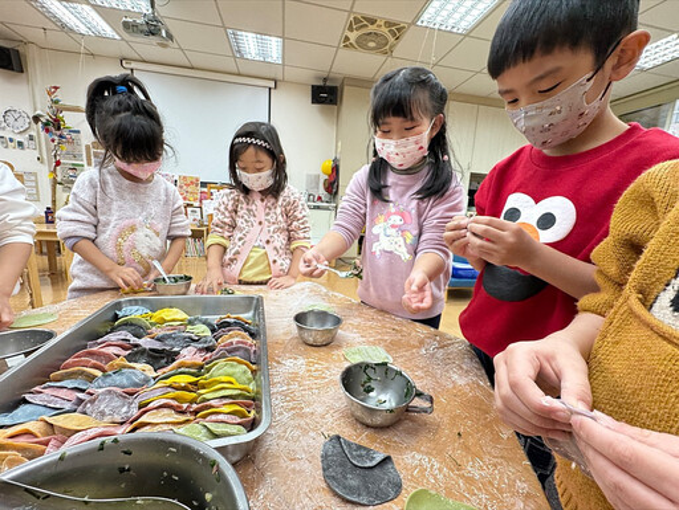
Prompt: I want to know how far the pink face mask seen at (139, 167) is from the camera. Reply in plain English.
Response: Close to 84.9 cm.

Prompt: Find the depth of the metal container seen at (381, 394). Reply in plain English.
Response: That's 50.5 cm.

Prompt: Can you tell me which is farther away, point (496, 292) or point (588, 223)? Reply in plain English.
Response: Probably point (496, 292).

